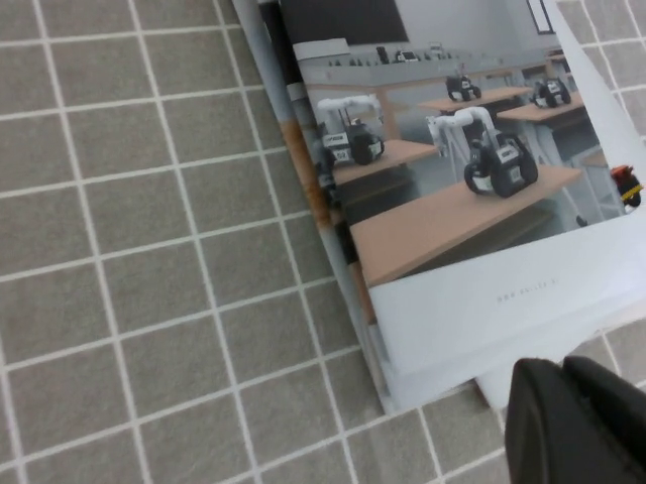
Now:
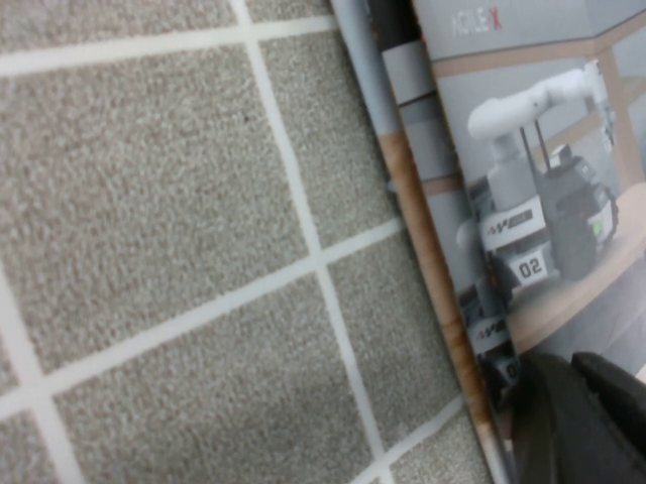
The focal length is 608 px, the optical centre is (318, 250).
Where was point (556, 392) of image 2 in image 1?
on the gripper
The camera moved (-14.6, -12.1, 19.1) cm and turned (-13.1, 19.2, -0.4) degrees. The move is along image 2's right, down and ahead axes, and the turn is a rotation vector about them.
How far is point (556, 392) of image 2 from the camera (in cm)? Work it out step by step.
Match in image 1: it moves with the camera, so can't triangulate
Estimated depth ~ 9.4 cm
